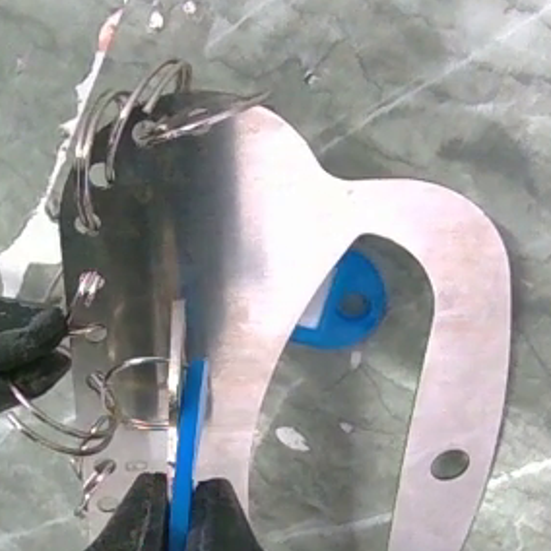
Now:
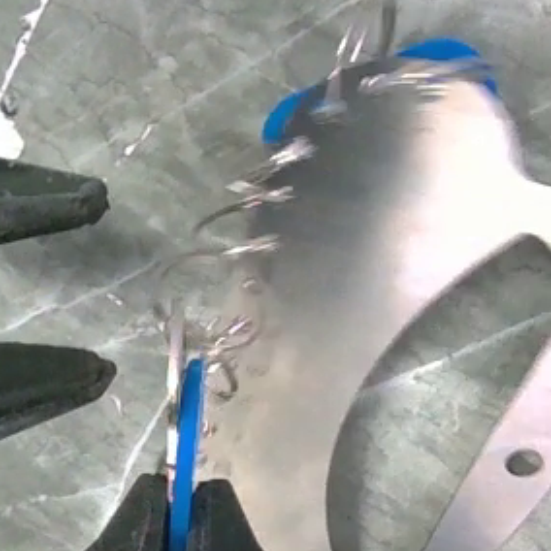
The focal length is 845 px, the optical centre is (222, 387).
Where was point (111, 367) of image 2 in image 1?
moved
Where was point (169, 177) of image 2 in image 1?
hidden
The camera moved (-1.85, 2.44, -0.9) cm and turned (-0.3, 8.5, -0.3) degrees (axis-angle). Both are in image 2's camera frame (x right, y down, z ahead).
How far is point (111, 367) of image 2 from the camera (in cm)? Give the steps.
Same point in image 1: it moved, so can't triangulate
Estimated depth: about 15.8 cm
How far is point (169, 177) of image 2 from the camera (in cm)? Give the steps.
Same point in image 1: hidden, so can't triangulate
Estimated depth: about 19.9 cm
